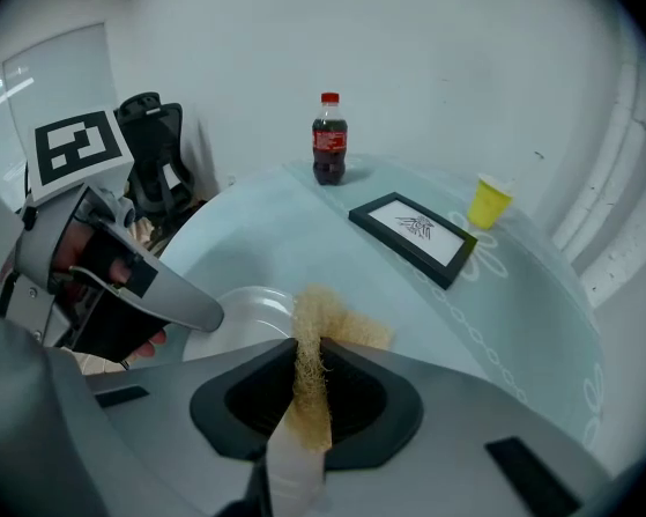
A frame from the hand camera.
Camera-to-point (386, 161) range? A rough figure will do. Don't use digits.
eighteen inches
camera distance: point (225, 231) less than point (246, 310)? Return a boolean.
false
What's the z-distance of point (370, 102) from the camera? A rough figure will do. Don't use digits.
twenty-one inches
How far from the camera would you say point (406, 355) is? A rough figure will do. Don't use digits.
five inches
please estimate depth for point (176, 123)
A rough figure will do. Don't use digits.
thirty inches
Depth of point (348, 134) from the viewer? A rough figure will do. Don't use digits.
twenty-six inches
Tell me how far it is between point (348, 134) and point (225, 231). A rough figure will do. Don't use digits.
twenty-seven inches
